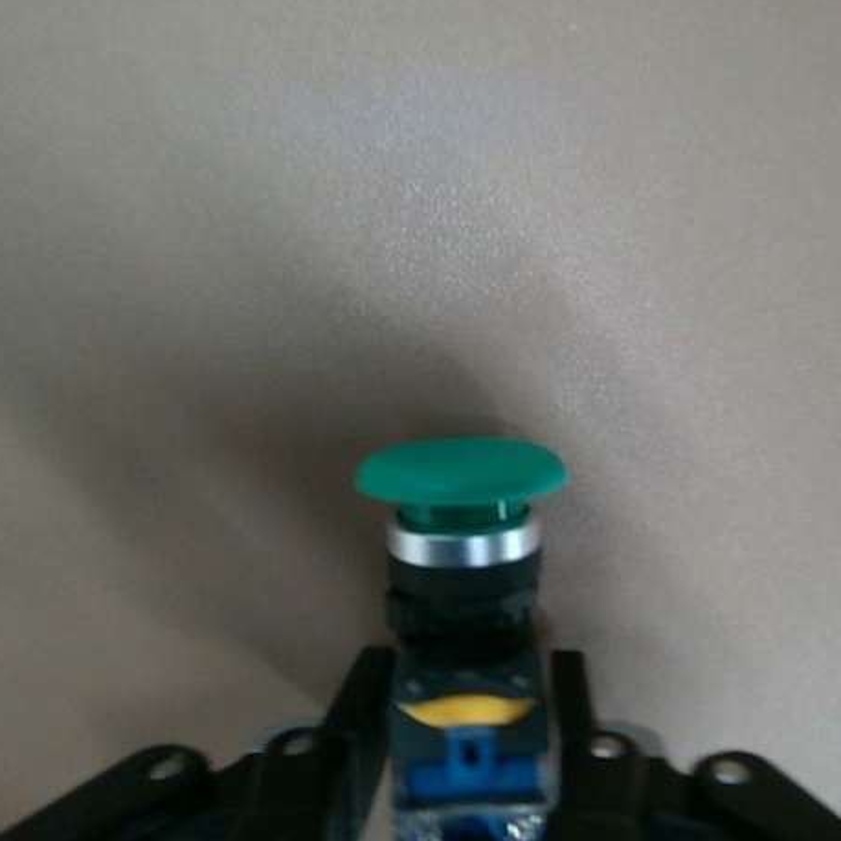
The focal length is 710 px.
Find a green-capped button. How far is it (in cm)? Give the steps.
Position in the image: (470, 483)
Edge pixels: (357, 485), (560, 485)
Size in pixels = 560 - 357 = 203 px
Real size ≈ 3.7 cm
Distance from the camera = focal length * real size / size in pixels = 710 * 3.7 / 203 = 12.9 cm
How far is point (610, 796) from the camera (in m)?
0.10
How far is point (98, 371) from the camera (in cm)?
13.8
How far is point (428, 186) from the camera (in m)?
0.14
